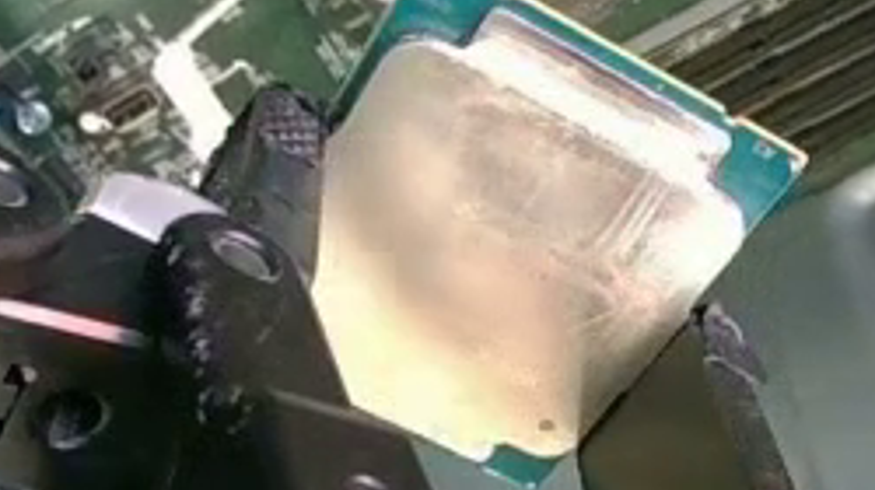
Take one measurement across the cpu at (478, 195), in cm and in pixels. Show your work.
Physical size: about 4.4 cm
Edges: (345, 87), (664, 345)
Size in pixels = sqrt((664 - 345)^2 + (345 - 87)^2) = 410 px
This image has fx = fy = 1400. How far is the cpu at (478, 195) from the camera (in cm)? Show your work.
Distance = focal length * physical size / size in pixels = 1400 * 4.4 / 410 = 15.0 cm
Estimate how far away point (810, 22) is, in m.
0.305
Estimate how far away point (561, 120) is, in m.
0.134
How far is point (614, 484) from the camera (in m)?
0.148
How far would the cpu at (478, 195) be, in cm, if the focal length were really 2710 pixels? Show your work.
Distance = focal length * physical size / size in pixels = 2710 * 4.4 / 410 = 29.1 cm
